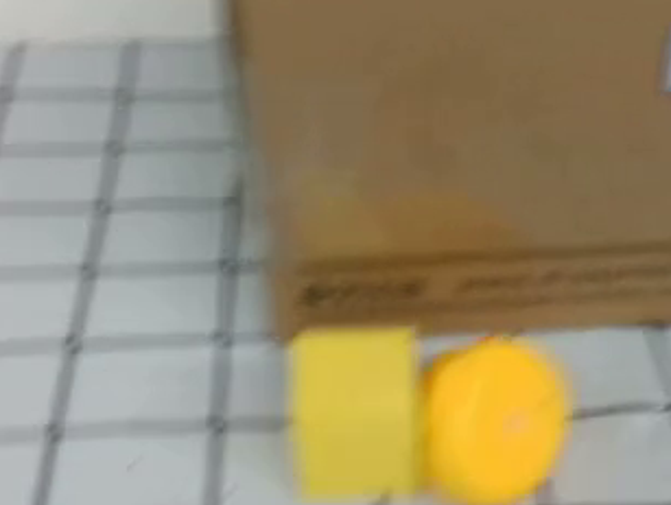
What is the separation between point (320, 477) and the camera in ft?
1.243

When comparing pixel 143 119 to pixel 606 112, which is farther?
pixel 143 119

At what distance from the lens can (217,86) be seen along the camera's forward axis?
57.4 centimetres

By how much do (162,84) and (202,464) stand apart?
0.737 feet

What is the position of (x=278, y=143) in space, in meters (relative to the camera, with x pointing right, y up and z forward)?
(-0.016, 0.031, 0.379)

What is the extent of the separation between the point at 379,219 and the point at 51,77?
0.771 ft

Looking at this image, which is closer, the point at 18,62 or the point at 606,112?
the point at 606,112

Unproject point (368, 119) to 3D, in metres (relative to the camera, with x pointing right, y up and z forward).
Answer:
(0.009, 0.038, 0.376)

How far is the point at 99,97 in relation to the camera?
1.864 ft

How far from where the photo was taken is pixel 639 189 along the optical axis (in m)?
0.400

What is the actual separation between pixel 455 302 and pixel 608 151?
0.240 ft

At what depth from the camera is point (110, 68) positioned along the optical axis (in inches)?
23.08

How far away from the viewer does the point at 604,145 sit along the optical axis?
15.24 inches

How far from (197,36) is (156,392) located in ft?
0.747

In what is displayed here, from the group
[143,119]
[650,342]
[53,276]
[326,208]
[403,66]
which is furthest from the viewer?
[143,119]

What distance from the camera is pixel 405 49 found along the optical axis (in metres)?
0.361

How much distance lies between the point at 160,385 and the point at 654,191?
0.167m

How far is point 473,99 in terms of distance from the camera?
0.373 metres

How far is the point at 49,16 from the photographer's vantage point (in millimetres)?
594

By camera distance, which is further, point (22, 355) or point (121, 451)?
point (22, 355)

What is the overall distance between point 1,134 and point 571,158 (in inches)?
10.15

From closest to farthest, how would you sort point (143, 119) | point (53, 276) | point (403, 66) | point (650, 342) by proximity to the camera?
1. point (403, 66)
2. point (650, 342)
3. point (53, 276)
4. point (143, 119)

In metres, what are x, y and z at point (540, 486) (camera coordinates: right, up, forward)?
(0.061, -0.069, 0.388)
